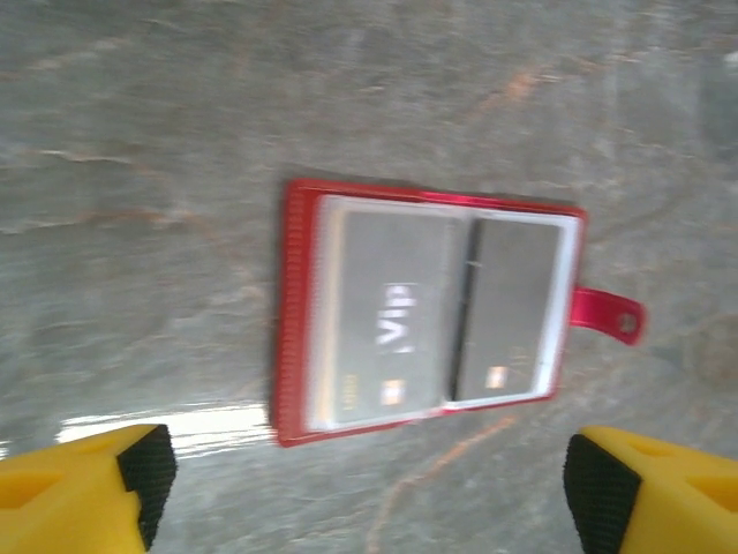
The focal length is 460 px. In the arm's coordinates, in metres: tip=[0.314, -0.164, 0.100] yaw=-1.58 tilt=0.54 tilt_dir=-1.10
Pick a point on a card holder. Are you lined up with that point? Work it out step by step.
Card holder: pixel (298, 312)
Going straight down, the gripper lands at: (260, 326)
Gap right in the image: about 0.013 m
Gap up in the image: about 0.006 m
Image right, in the arm's axes = (cos(yaw), sin(yaw)) = (cos(-1.58), sin(-1.58)) = (-0.009, -1.000)
Image up, in the arm's axes = (-sin(yaw), cos(yaw)) = (1.000, -0.009)
Move = gap right * image right + gap up * image up = 0.013 * (-0.009, -1.000) + 0.006 * (1.000, -0.009) = (0.006, -0.013) m
Goal = tip + move = (0.314, -0.164) + (0.006, -0.013) = (0.320, -0.177) m
Distance to move = sqrt(0.006^2 + (-0.013)^2) = 0.014 m
Lined up (within 0.02 m)? 0.014 < 0.02, so yes
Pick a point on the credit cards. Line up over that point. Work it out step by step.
Credit cards: pixel (392, 317)
Going straight down, the gripper lands at: (260, 326)
Gap right in the image: about 0.052 m
Gap up in the image: about -0.003 m
Image right, in the arm's axes = (cos(yaw), sin(yaw)) = (cos(-1.58), sin(-1.58)) = (-0.009, -1.000)
Image up, in the arm's axes = (-sin(yaw), cos(yaw)) = (1.000, -0.009)
Move = gap right * image right + gap up * image up = 0.052 * (-0.009, -1.000) + (-0.003) * (1.000, -0.009) = (-0.003, -0.052) m
Goal = tip + move = (0.314, -0.164) + (-0.003, -0.052) = (0.311, -0.216) m
Distance to move = sqrt((-0.003)^2 + (-0.052)^2) = 0.052 m
Lined up before the move (within 0.02 m)? 0.052 >= 0.02, so no
